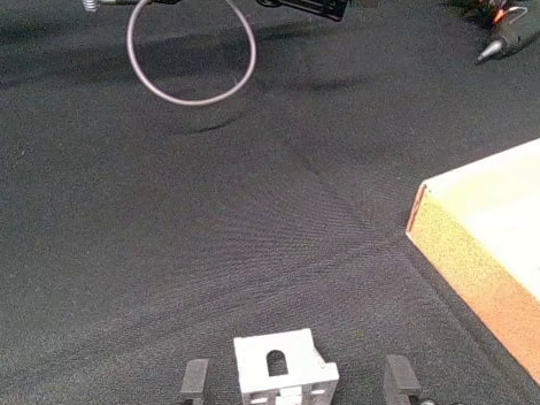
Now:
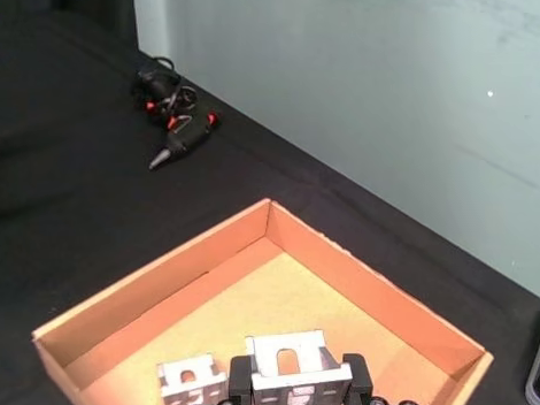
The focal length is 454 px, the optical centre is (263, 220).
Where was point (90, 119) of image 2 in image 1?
[398, 8]
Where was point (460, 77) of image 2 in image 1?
out of view
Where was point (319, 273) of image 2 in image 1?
out of view
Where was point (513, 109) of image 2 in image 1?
out of view
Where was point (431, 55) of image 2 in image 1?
out of view
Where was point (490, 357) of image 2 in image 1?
out of view
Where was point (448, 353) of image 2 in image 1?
out of view
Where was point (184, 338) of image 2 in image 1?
out of view
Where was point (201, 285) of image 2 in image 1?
out of view
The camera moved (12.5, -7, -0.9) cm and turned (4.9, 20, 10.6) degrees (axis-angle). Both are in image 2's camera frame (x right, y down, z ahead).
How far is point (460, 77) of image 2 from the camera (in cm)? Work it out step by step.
Same point in image 1: out of view, so can't triangulate
Estimated depth: about 61.8 cm
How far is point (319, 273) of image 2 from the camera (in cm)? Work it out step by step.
Same point in image 1: out of view, so can't triangulate
Estimated depth: about 36.7 cm
